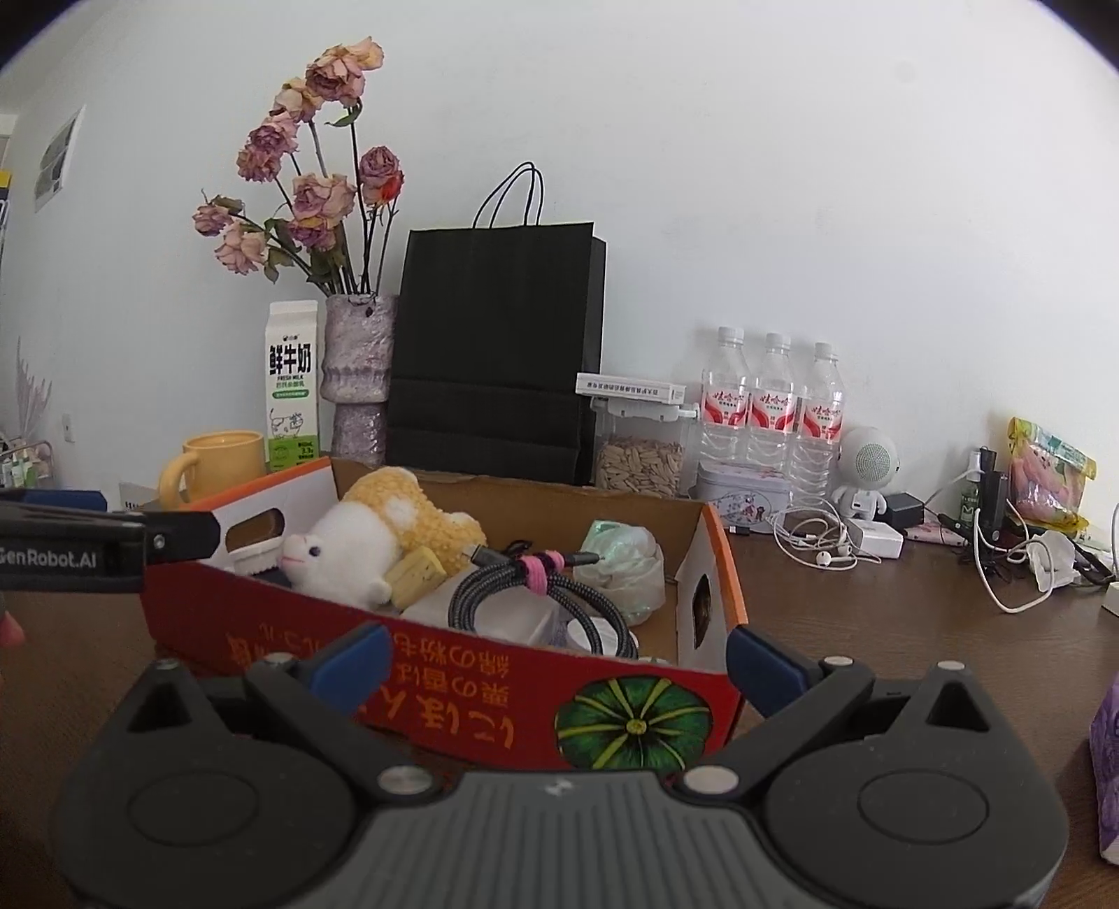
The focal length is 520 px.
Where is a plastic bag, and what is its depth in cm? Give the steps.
Pixel: (627, 573)
Opposite edges: (587, 533), (664, 600)
Size in pixels = √((664 - 587)² + (600 - 533)²) = 102 px
Physical size ≈ 6.7 cm
Distance = focal length × physical size / size in pixels = 520 × 6.7 / 102 = 34.2 cm
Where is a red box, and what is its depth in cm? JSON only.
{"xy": [475, 698], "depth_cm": 19.2}
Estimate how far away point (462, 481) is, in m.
0.412
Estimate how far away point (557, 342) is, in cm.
56.9
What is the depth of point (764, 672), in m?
0.105
